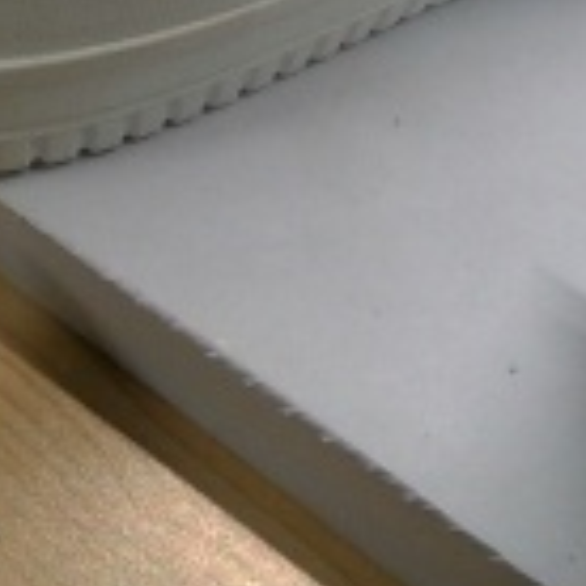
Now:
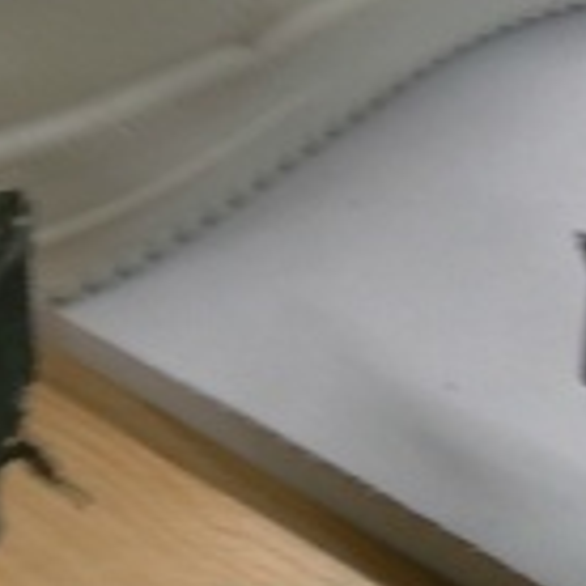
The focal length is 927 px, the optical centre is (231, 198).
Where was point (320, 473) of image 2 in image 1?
[327, 459]
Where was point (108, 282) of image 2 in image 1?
[69, 160]
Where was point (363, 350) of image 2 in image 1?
[402, 305]
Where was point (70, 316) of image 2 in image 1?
[10, 197]
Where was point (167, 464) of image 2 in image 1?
[100, 421]
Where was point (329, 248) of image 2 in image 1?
[363, 170]
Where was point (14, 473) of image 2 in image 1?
out of view
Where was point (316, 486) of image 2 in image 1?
[309, 475]
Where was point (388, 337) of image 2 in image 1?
[435, 294]
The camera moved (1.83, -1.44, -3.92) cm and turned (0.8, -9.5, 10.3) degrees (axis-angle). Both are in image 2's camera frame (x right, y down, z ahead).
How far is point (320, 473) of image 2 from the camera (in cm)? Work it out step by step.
In image 1: (327, 459)
Lens distortion: small
Corrected for the turn = (327, 459) rotated by (-0.8, 9.5, -10.3) degrees = (535, 446)
Shift in x = 535 − 320 = 215 px
Pixels from centre = 535 − 231 = 304 px
Depth = (focal length × move right − pixels from centre × move ahead) / shift = (927 × 1.83 − 304 × (-3.92)) / 215 = (1696.41 − (-1191.68)) / 215 = 2888.09 / 215 = 13.4 cm
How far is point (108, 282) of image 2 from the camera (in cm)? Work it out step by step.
In image 1: (69, 160)
Lens distortion: small
Corrected for the turn = (69, 160) rotated by (-0.8, 9.5, -10.3) degrees = (221, 189)
Shift in x = 221 − 108 = 113 px
Pixels from centre = 221 − 231 = -10 px
Depth = (focal length × move right − pixels from centre × move ahead) / shift = (927 × 1.83 − (-10) × (-3.92)) / 113 = (1696.41 − 39.2) / 113 = 1657.21 / 113 = 14.7 cm
